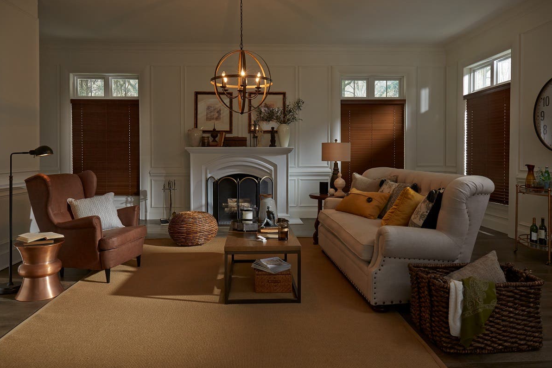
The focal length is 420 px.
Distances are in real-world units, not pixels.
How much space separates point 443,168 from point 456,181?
456cm

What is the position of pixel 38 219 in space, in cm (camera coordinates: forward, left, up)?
(362, 202, -30)

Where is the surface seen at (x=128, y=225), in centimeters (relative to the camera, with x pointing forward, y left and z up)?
(420, 146, -42)

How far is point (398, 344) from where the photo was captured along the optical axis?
245cm

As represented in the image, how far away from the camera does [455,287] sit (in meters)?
2.32

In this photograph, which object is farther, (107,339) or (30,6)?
(30,6)

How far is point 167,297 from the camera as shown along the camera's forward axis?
10.7 ft

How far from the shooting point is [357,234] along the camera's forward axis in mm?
3325

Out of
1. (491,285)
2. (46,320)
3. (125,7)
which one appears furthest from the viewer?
(125,7)

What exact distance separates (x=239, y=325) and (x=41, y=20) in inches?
209

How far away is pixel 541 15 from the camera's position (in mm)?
4981

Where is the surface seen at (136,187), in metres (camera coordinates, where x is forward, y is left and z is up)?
(7.12, 2.34, -0.07)

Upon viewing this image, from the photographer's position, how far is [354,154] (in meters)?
7.27

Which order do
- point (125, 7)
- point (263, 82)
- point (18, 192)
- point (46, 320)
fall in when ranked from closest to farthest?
point (46, 320), point (18, 192), point (125, 7), point (263, 82)

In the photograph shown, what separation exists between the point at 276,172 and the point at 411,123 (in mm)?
2490

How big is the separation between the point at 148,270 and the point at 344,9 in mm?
3898

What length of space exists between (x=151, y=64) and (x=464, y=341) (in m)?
6.25

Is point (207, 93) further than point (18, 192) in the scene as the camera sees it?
Yes

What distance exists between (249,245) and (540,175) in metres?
3.37

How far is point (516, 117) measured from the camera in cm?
539

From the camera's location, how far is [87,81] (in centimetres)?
711

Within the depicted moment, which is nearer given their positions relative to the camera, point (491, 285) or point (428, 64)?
point (491, 285)

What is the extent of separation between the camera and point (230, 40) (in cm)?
672
